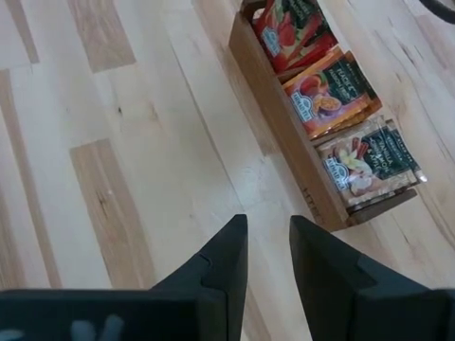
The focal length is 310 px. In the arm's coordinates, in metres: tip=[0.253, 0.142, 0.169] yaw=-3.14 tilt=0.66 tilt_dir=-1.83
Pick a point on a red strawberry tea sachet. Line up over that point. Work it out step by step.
Red strawberry tea sachet: pixel (297, 38)
Where the gripper would land: (211, 247)
Gap right in the image ≈ 0.073 m
Gap up in the image ≈ 0.201 m
Image right, in the arm's axes = (cos(yaw), sin(yaw)) = (cos(-3.14), sin(-3.14)) = (-1.000, -0.002)
Image up, in the arm's axes = (-sin(yaw), cos(yaw)) = (0.002, -1.000)
Move = gap right × image right + gap up × image up = 0.073 × (-1.000, -0.002) + 0.201 × (0.002, -1.000) = (-0.073, -0.201) m
Target = tip + move = (0.253, 0.142) + (-0.073, -0.201) = (0.180, -0.059) m
Distance to move = √((-0.073)² + (-0.201)²) = 0.214 m
Lined up before the move (within 0.02 m)? 0.214 ≥ 0.02, so no
